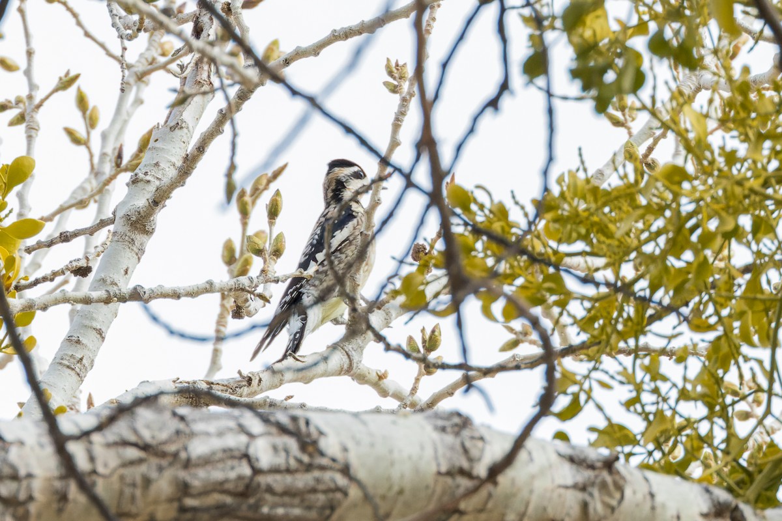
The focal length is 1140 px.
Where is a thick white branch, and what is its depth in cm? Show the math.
Position in the image: (126, 241)
Edge pixels: (35, 412), (207, 66)
Apparent size = sqrt((207 - 35)^2 + (412 - 66)^2) = 386 px
Actual size: about 36.6 cm
Distance = focal length * actual size / apparent size = 1140 * 36.6 / 386 = 108.1 cm
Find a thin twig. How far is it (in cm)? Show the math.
Position in the image: (66, 269)
Edge pixels: (17, 290), (110, 241)
Apparent size = sqrt((110 - 17)^2 + (290 - 241)^2) = 105 px
Actual size: about 9.5 cm
Distance = focal length * actual size / apparent size = 1140 * 9.5 / 105 = 103.1 cm
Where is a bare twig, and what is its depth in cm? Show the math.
Position in the image: (147, 292)
Edge pixels: (11, 304), (304, 273)
Apparent size = sqrt((304 - 11)^2 + (304 - 273)^2) = 295 px
Actual size: about 24.8 cm
Distance = focal length * actual size / apparent size = 1140 * 24.8 / 295 = 95.8 cm
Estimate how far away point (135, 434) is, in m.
0.597
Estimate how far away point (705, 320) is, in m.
0.703
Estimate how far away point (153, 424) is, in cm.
60.1
